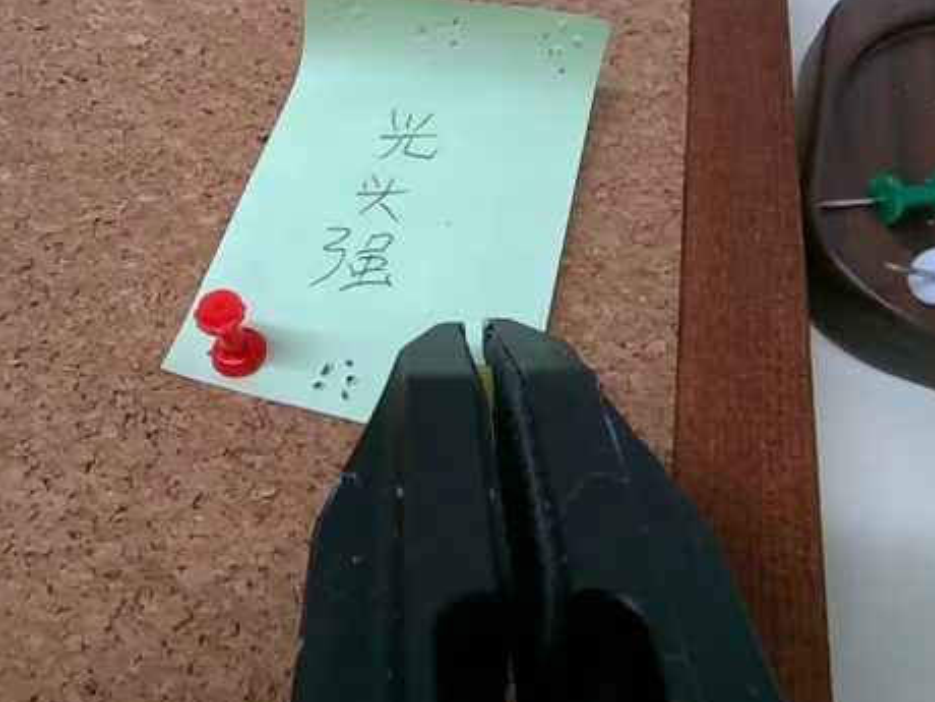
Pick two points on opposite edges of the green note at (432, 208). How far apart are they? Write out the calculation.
Real span ≈ 5.1 cm
Opposite edges: (256, 166), (561, 240)
Span in pixels = sqrt((561 - 256)^2 + (240 - 166)^2) = 314 px
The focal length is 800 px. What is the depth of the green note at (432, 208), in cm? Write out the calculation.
Distance = focal length * real span / span in pixels = 800 * 5.1 / 314 = 13.0 cm
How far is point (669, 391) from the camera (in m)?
0.109
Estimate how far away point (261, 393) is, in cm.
10.9
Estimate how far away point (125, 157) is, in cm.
13.3
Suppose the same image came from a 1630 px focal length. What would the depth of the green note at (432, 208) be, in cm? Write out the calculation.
Distance = focal length * real span / span in pixels = 1630 * 5.1 / 314 = 26.5 cm
